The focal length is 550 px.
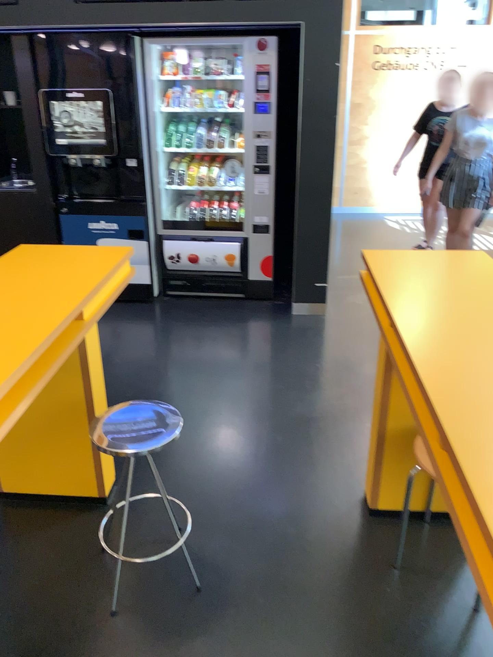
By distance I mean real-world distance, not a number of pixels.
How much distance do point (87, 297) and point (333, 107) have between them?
7.35 ft

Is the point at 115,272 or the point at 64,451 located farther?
the point at 115,272

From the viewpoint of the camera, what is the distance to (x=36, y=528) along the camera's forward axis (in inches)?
81.5

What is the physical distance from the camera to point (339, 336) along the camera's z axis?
3662mm

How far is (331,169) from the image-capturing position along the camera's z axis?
3568mm

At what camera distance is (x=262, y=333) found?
3693mm

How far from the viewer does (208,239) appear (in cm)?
409

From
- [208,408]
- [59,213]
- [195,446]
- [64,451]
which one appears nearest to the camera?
[64,451]

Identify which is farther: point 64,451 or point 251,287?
point 251,287

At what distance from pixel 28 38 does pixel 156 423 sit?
3067 millimetres

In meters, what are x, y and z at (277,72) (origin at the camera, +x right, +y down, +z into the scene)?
(0.22, -1.73, 3.79)

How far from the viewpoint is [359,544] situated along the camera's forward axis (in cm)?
199

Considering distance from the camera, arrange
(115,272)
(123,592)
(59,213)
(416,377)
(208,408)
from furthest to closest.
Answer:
(59,213) > (208,408) > (115,272) > (123,592) > (416,377)

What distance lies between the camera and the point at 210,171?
4098mm

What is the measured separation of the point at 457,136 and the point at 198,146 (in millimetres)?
1925

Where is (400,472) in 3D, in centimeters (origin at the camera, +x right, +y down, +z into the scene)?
(58, 56, 204)

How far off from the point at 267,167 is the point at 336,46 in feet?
2.93

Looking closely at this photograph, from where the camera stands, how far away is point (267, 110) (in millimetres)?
3727

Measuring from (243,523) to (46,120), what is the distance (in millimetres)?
3008

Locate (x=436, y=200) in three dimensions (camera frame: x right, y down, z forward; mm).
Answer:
(1502, -953, 4301)

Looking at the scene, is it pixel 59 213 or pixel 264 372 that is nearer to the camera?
pixel 264 372

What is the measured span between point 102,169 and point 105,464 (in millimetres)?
2526

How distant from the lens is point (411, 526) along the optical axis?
206cm
